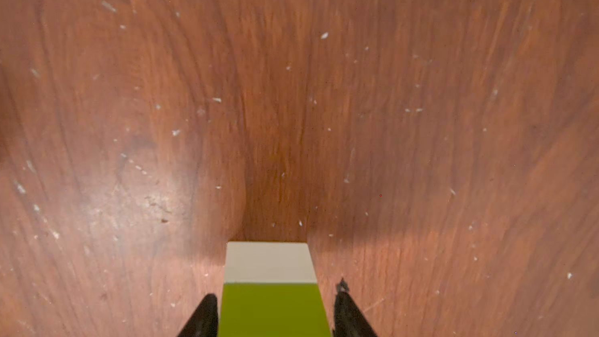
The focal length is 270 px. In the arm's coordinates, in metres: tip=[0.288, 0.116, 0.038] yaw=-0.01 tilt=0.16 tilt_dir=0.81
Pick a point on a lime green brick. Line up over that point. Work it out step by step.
Lime green brick: pixel (273, 311)
Where the gripper would land: (285, 312)
Error right in the picture ≈ -0.005 m
Error up in the picture ≈ 0.014 m
Picture right, in the arm's axes = (cos(yaw), sin(yaw)) = (cos(-0.01), sin(-0.01)) = (1.000, -0.010)
Picture up, in the arm's axes = (-sin(yaw), cos(yaw)) = (0.010, 1.000)
Move = error right × picture right + error up × picture up = -0.005 × (1.000, -0.010) + 0.014 × (0.010, 1.000) = (-0.005, 0.014) m
New position = tip + move = (0.288, 0.116) + (-0.005, 0.014) = (0.283, 0.130) m
Distance to move = √((-0.005)² + 0.014²) = 0.015 m
Lined up before moving (within 0.02 m)? 0.015 < 0.02, so yes
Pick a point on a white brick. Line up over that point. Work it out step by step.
White brick: pixel (269, 261)
Where the gripper would land: (285, 312)
Error right in the picture ≈ -0.005 m
Error up in the picture ≈ 0.012 m
Picture right, in the arm's axes = (cos(yaw), sin(yaw)) = (cos(-0.01), sin(-0.01)) = (1.000, -0.010)
Picture up, in the arm's axes = (-sin(yaw), cos(yaw)) = (0.010, 1.000)
Move = error right × picture right + error up × picture up = -0.005 × (1.000, -0.010) + 0.012 × (0.010, 1.000) = (-0.005, 0.012) m
New position = tip + move = (0.288, 0.116) + (-0.005, 0.012) = (0.283, 0.128) m
Distance to move = √((-0.005)² + 0.012²) = 0.013 m
Lined up before moving (within 0.02 m)? 0.013 < 0.02, so yes
